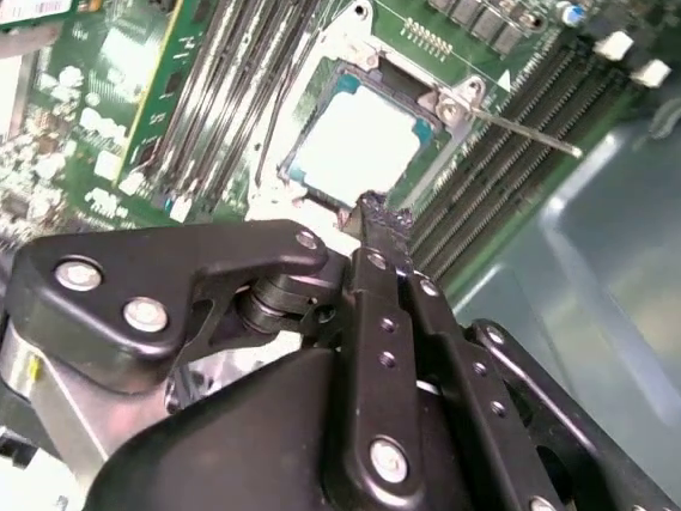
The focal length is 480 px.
Input: Can you tell if pixel (x=305, y=292) is closer to the camera than pixel (x=99, y=188)? (Y/N)
Output: Y
Input: Can you tell if pixel (x=575, y=36) is closer to the camera than pixel (x=20, y=500)? (Y/N)
Output: Y
Input: Can you tell if pixel (x=644, y=77) is closer to the camera than pixel (x=480, y=345)? (Y/N)
Output: N
Input: Measure how far pixel (x=305, y=292) and pixel (x=575, y=36) are from each other. I need it in cm.
Output: about 15.5 cm
Input: Can you tell how far pixel (x=121, y=18) is from the camera (cm)?
Output: about 18.7 cm
Input: Next, the distance between pixel (x=20, y=500) and pixel (x=99, y=188). I need it in cm.
Output: about 16.6 cm
Input: How distant is pixel (x=644, y=77) from pixel (x=480, y=345) (cm)?
Output: about 13.7 cm
